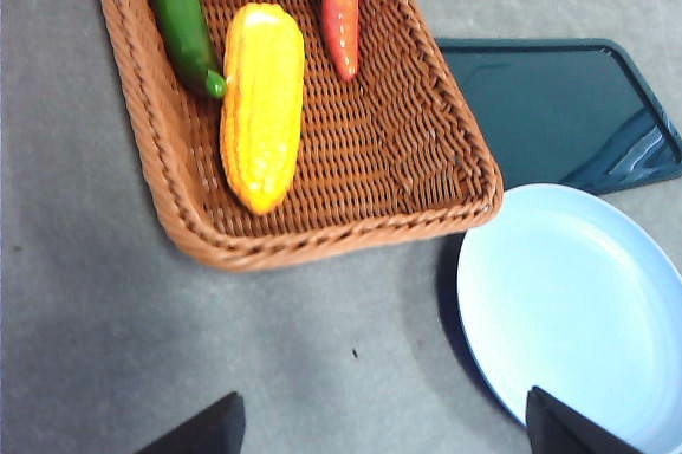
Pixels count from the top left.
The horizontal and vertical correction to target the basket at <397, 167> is 0.01m to the right and 0.01m up.
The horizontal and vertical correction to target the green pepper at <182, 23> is 0.13m to the left and 0.10m up.
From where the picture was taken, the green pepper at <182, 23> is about 0.33m away.
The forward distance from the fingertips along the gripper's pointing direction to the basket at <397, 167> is 0.27m.
